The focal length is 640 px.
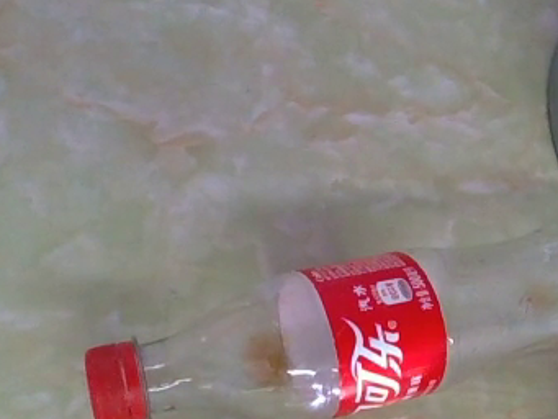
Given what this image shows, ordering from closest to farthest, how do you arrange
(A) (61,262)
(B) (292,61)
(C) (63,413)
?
(C) (63,413) → (A) (61,262) → (B) (292,61)

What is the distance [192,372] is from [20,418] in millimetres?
74

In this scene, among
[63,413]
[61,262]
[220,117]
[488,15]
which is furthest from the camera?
[488,15]

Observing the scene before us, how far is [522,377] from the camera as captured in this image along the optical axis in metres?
0.304

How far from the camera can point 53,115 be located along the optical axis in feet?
0.958

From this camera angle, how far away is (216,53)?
1.059ft

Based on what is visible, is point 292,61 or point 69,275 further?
point 292,61

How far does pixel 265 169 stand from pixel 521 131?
0.150m

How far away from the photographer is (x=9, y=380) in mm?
250

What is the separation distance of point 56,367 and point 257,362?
85 millimetres

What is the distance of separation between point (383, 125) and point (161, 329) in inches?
6.02

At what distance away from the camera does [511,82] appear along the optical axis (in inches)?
14.37

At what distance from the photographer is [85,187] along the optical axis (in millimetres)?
285

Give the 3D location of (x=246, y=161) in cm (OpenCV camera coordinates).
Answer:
(-1.5, -2.2, 30.7)

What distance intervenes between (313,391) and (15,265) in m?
0.132

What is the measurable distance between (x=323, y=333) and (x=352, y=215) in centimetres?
9.8

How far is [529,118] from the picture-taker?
0.360 m

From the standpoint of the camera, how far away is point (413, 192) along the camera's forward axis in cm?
32.5

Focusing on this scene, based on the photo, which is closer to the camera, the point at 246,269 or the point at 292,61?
the point at 246,269

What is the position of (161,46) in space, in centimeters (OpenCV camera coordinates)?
(-5.5, -7.6, 31.7)

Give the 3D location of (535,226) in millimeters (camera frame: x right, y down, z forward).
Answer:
(137, 9, 336)

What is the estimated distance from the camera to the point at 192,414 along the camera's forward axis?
26.2cm
